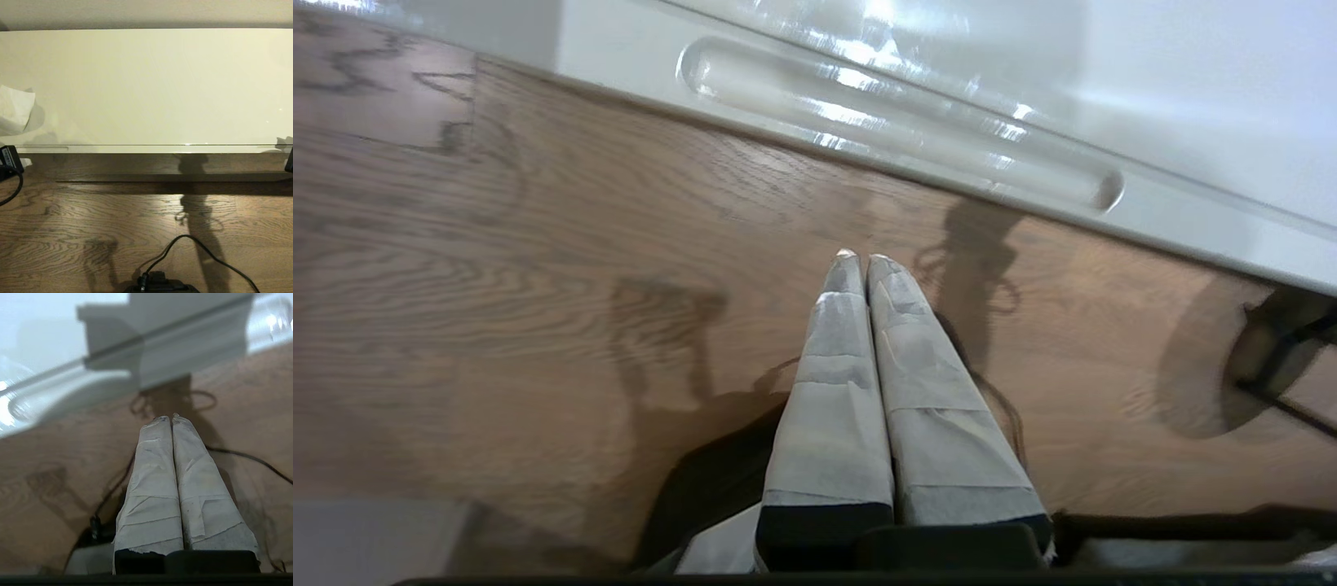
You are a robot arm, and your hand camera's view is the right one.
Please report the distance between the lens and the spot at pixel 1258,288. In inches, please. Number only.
42.6

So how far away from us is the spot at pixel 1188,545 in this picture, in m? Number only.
1.164

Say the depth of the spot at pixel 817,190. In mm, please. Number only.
762

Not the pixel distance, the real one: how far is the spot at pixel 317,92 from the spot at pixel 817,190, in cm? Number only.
57.6

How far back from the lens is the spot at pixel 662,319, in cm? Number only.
77.2

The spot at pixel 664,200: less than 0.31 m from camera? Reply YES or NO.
NO

